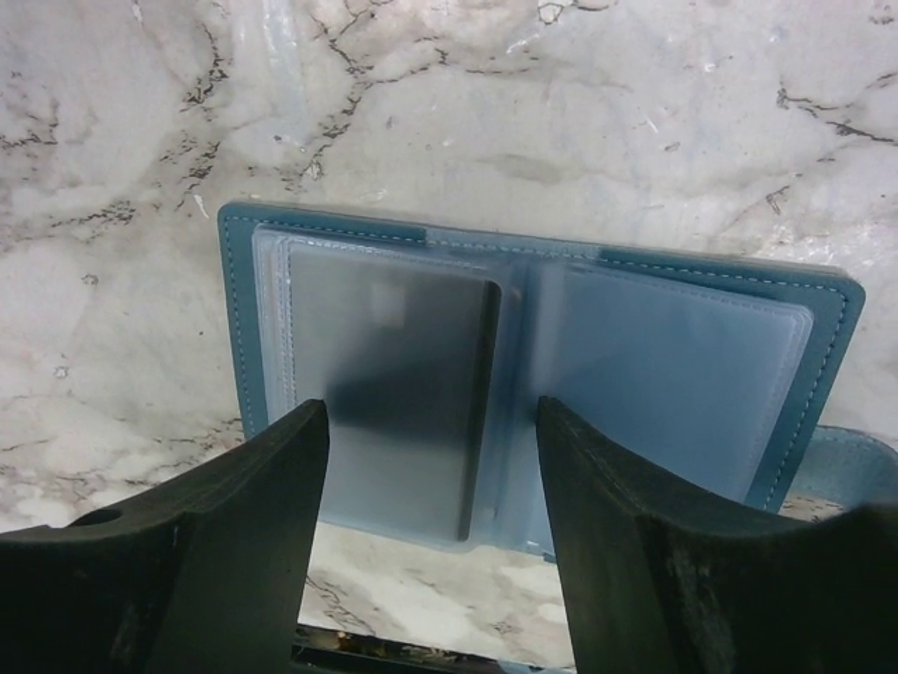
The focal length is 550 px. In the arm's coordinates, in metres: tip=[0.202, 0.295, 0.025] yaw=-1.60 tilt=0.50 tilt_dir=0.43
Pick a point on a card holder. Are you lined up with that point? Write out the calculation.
Card holder: at (428, 333)
Where the gripper would land: (435, 403)
Error right in the picture ~ -0.002 m
Error up in the picture ~ 0.021 m
Picture right, in the arm's axes = (cos(yaw), sin(yaw)) = (cos(-1.60), sin(-1.60)) = (-0.029, -1.000)
Picture up, in the arm's axes = (-sin(yaw), cos(yaw)) = (1.000, -0.029)
Move = error right * picture right + error up * picture up = -0.002 * (-0.029, -1.000) + 0.021 * (1.000, -0.029) = (0.021, 0.001) m
Goal = tip + move = (0.202, 0.295) + (0.021, 0.001) = (0.223, 0.296) m
Distance to move = sqrt(0.021**2 + 0.001**2) = 0.021 m
Lined up (within 0.02 m)? 0.021 >= 0.02, so no
